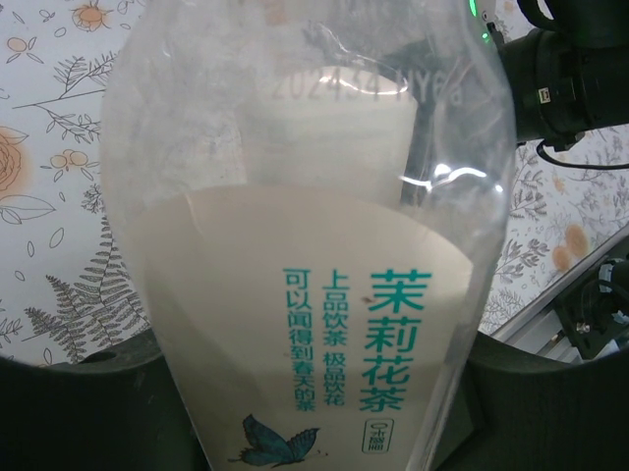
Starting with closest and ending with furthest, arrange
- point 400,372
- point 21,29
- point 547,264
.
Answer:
1. point 400,372
2. point 21,29
3. point 547,264

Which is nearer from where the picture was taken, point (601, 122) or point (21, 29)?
point (601, 122)

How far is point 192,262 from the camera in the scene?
62mm

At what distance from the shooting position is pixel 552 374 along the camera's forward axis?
4.9 centimetres

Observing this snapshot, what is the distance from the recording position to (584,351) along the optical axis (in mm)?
384

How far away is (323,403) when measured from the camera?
73mm

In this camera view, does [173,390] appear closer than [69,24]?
Yes

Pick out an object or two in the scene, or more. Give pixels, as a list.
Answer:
- clear bottle (314, 246)

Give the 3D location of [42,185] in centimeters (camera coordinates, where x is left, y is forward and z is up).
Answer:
(15.4, 21.9, 2.9)

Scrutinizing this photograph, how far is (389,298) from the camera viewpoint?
62 mm

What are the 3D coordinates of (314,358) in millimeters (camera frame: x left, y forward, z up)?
(-1, 68, -22)

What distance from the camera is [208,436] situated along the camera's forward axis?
0.083 m

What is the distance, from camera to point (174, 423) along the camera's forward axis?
76 mm

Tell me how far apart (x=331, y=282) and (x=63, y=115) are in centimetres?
24.3

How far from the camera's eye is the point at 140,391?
63 mm

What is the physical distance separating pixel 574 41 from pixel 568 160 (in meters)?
0.365

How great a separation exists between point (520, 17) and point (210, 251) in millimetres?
584

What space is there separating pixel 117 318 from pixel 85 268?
0.111 feet
